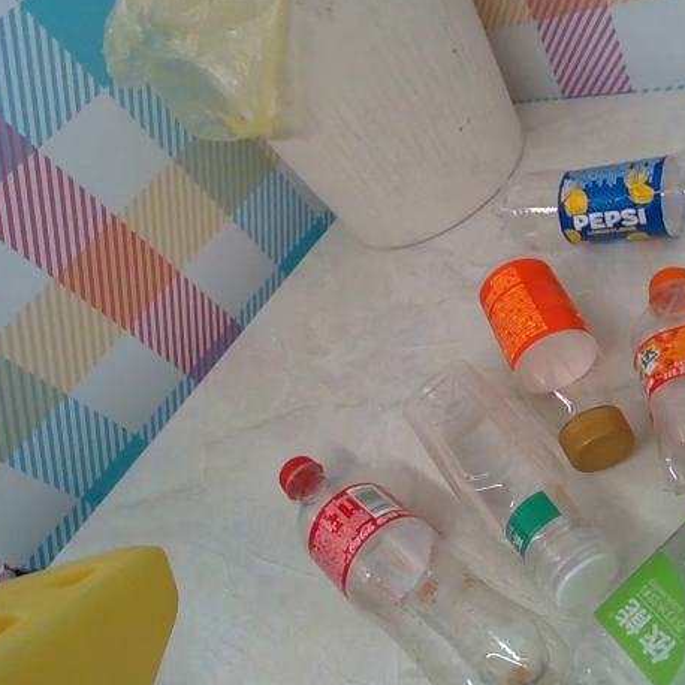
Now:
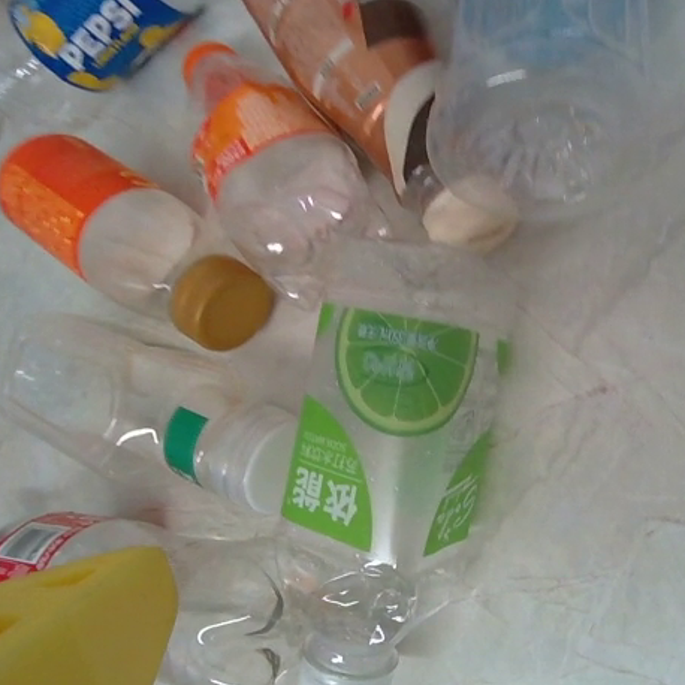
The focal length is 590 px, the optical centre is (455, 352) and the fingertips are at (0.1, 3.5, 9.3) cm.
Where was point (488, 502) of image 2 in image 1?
out of view
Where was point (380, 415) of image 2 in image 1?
out of view
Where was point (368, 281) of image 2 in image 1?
out of view
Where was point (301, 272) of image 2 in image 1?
out of view
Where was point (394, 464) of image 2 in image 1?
out of view
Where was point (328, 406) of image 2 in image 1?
[680, 574]
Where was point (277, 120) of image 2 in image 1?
out of view
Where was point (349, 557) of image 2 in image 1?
out of view
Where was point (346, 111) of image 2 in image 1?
out of view
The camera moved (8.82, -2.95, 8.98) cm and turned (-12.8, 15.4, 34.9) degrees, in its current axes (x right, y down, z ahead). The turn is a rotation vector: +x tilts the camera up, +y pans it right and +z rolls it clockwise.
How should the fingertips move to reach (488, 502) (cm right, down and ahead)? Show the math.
Same point in image 1: out of view, so can't triangulate
Depth by eye ≈ 21.8 cm
Right of the camera = (x - centre x) · depth / focal length = (488 - 455) · 21.8 / 590 = 1.2 cm
Down from the camera = (y - centre y) · depth / focal length = (502 - 352) · 21.8 / 590 = 5.5 cm
Offset = (right, down, depth) - fingertips = (1.2, 5.5, 21.8) - (0.1, 3.5, 9.3) = (1.1, 2.0, 12.5) cm
Between the fingers? no
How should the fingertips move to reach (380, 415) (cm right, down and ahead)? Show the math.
Same point in image 1: out of view, so can't triangulate
Depth by eye ≈ 17.6 cm
Right of the camera = (x - centre x) · depth / focal length = (380 - 455) · 17.6 / 590 = -2.2 cm
Down from the camera = (y - centre y) · depth / focal length = (415 - 352) · 17.6 / 590 = 1.9 cm
Offset = (right, down, depth) - fingertips = (-2.2, 1.9, 17.6) - (0.1, 3.5, 9.3) = (-2.3, -1.6, 8.3) cm
Between the fingers? no
